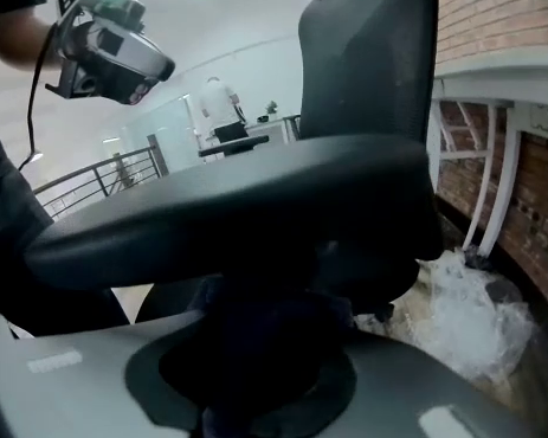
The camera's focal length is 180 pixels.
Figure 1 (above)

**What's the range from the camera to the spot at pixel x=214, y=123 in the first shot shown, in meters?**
2.15

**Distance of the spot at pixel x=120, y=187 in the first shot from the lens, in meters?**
2.62

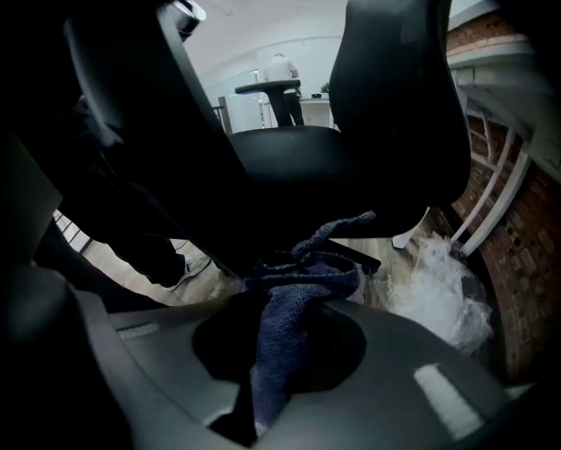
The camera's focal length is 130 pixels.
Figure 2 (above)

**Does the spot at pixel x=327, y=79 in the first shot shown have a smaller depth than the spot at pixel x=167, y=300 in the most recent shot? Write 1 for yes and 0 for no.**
1

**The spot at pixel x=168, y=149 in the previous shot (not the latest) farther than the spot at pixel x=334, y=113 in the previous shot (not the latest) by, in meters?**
2.87

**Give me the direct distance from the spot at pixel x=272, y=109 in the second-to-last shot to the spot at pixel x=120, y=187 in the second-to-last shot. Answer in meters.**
3.03

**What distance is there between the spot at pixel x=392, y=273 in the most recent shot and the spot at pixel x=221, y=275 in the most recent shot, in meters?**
0.76

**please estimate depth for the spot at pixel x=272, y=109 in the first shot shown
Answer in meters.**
2.29

